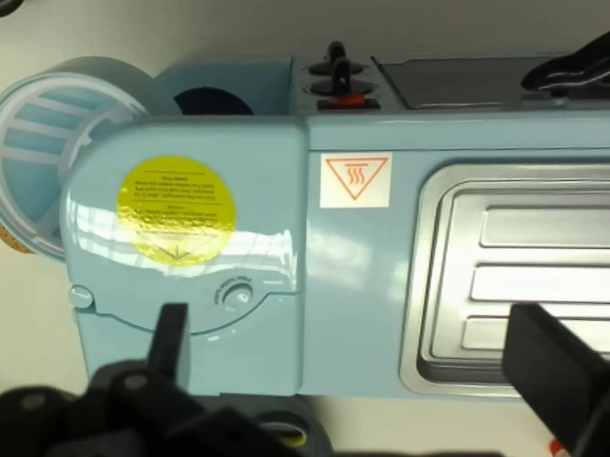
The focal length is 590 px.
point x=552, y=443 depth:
0.64 metres
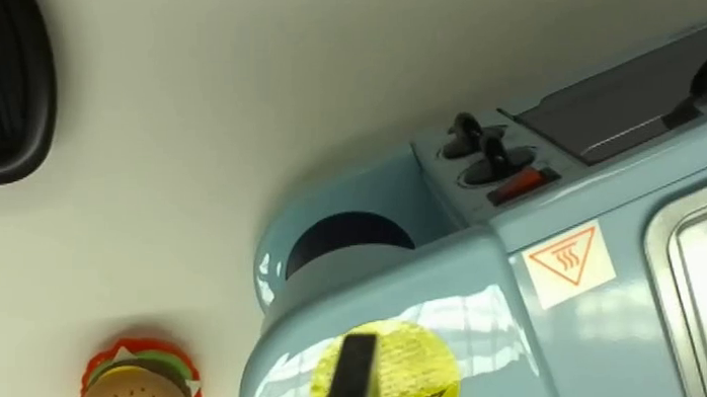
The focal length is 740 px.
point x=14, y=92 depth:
0.45 metres
